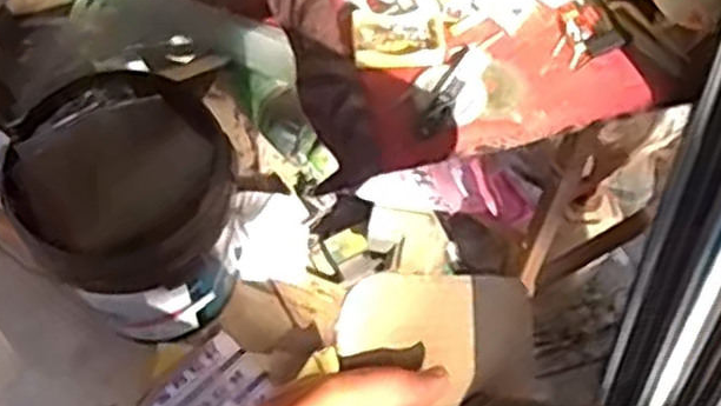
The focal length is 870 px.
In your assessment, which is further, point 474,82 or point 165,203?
point 165,203

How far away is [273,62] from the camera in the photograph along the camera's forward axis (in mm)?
1777

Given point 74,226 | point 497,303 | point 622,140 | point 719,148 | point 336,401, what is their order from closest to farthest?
point 336,401, point 497,303, point 719,148, point 74,226, point 622,140

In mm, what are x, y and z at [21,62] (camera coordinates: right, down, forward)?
(-781, -325, 1954)

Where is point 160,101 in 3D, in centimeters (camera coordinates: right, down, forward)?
(-34.0, -17.3, 146.1)

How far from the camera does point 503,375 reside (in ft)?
1.833

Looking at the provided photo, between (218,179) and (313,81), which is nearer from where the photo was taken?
(313,81)

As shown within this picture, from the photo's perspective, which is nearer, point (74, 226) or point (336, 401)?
point (336, 401)

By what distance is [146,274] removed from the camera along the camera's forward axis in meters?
1.381

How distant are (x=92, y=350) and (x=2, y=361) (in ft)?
0.641

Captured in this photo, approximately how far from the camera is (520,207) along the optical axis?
1485 mm

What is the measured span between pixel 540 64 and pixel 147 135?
2.317 feet

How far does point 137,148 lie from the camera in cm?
141.4

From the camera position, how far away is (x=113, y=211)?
1.353m

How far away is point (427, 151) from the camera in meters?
0.952

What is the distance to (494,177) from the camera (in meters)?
1.472

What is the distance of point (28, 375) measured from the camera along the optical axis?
66.95 inches

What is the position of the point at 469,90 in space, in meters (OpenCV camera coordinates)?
(0.115, -0.121, 0.963)

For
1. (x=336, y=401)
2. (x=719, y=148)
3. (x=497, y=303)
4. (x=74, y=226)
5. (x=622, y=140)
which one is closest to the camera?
(x=336, y=401)

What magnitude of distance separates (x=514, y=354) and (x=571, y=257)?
860 mm

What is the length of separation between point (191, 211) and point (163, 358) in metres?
0.458

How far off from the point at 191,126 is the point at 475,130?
624 millimetres

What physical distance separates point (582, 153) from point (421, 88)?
25.3 centimetres
